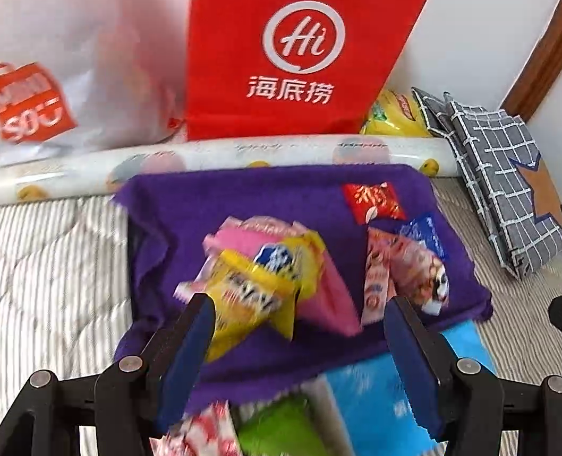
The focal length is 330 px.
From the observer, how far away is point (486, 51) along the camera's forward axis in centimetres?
46.3

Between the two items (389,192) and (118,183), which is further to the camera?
(389,192)

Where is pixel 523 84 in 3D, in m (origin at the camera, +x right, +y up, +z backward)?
(0.526, 0.313, -0.518)

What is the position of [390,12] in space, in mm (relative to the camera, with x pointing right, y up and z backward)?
(107, 217, -264)

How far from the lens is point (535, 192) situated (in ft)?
1.47

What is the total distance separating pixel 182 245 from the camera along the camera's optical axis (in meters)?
0.30

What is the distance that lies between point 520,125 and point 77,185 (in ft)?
2.35

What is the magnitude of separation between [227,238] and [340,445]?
0.591ft

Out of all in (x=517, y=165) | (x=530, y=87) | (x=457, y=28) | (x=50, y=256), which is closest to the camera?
(x=50, y=256)

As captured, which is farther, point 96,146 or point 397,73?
point 397,73

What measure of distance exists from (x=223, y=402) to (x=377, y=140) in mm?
337

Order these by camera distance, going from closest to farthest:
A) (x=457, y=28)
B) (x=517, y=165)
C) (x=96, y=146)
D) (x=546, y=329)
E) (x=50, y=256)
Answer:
(x=50, y=256) < (x=96, y=146) < (x=546, y=329) < (x=457, y=28) < (x=517, y=165)

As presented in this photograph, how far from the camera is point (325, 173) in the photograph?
0.36m

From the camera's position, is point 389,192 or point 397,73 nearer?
point 389,192

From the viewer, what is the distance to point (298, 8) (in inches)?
10.09

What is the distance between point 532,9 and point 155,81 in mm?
672

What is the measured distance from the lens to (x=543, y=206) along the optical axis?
1.443ft

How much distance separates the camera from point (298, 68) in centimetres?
31.5

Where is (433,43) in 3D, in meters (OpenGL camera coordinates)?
(0.250, 0.307, -0.439)

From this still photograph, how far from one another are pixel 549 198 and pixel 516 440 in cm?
43.4

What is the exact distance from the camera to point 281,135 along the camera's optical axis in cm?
38.5

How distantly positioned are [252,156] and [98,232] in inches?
6.91

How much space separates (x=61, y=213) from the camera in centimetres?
28.8
